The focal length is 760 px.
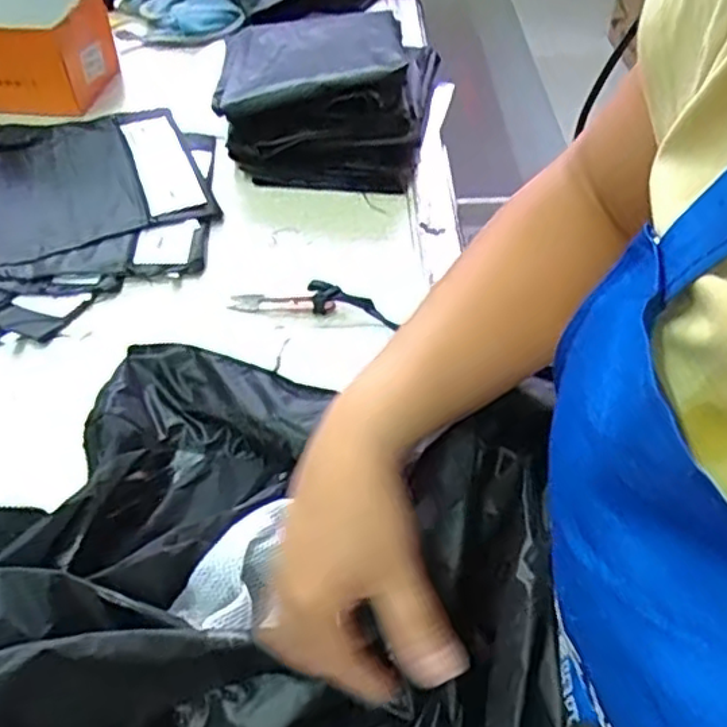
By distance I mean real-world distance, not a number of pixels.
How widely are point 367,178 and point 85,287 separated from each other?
13.45 inches

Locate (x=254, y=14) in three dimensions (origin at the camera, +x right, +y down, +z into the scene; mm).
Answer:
(-182, -583, 1250)

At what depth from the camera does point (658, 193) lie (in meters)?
0.261

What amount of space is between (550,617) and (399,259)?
0.520m

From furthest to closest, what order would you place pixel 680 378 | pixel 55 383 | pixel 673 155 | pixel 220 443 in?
pixel 55 383
pixel 220 443
pixel 673 155
pixel 680 378

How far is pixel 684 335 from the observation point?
22.0 centimetres

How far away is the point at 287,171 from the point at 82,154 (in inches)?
10.21

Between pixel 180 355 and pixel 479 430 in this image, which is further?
pixel 180 355

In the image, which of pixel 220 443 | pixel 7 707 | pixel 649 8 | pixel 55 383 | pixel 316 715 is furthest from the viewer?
pixel 55 383

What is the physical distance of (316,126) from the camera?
2.904ft

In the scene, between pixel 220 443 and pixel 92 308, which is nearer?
pixel 220 443

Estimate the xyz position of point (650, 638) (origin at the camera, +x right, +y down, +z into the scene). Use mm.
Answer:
(84, 80, 222)

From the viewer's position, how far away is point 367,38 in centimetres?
102.2

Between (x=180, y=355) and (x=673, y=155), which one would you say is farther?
(x=180, y=355)

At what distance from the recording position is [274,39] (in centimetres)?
109.0

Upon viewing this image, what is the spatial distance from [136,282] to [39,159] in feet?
0.937

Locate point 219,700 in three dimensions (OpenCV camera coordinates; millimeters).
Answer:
(-84, 195, 444)

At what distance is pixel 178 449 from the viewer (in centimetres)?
60.4

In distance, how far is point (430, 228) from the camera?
0.829m

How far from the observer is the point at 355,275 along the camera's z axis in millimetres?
817

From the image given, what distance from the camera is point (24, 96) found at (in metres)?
1.000

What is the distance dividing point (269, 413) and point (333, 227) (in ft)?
1.060

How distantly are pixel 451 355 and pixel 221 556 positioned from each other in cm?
22.1
